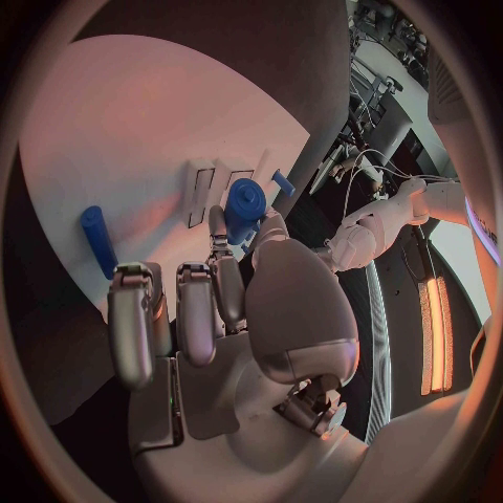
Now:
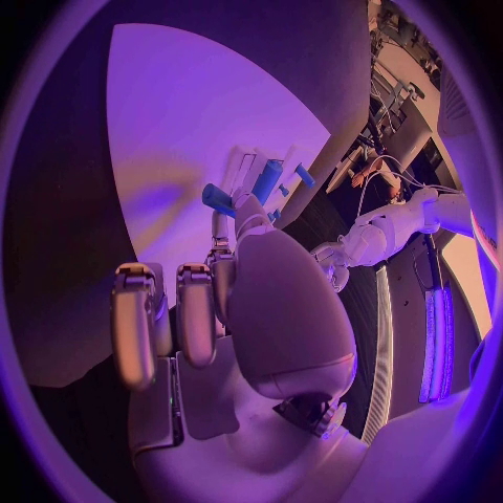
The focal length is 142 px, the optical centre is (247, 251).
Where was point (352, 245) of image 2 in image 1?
[340, 251]
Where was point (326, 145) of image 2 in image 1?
[305, 147]
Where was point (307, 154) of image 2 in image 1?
[285, 159]
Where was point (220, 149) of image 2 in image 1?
[168, 168]
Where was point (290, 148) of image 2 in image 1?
[263, 154]
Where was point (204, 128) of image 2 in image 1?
[141, 147]
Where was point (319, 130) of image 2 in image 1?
[296, 131]
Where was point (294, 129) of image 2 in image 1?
[266, 131]
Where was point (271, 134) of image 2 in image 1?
[236, 140]
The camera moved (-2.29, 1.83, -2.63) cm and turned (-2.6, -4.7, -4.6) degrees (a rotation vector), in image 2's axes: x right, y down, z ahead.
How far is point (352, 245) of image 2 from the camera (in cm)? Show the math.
Same point in image 1: (340, 251)
Lens distortion: too large to triangulate
Depth ≈ 30.3 cm
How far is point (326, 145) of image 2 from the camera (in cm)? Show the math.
Same point in image 1: (305, 147)
Lens distortion: too large to triangulate
Depth ≈ 29.8 cm
